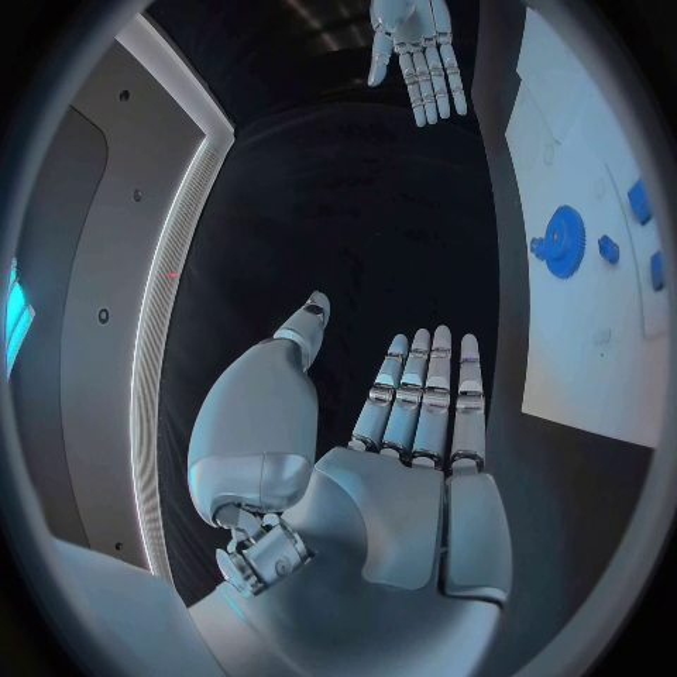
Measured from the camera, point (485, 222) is 55.5 cm away.
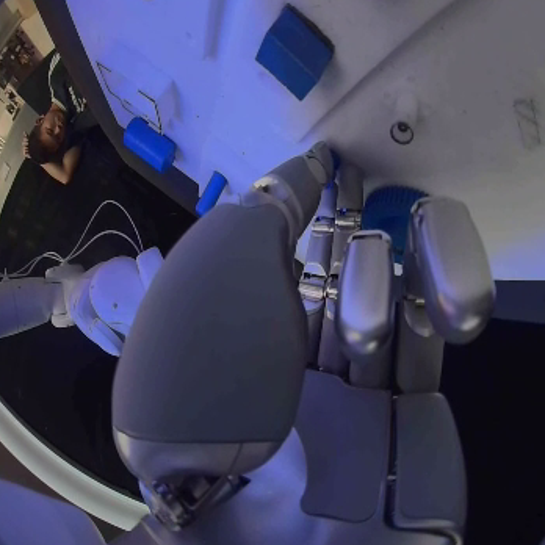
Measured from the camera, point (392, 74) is 5.7 cm away.
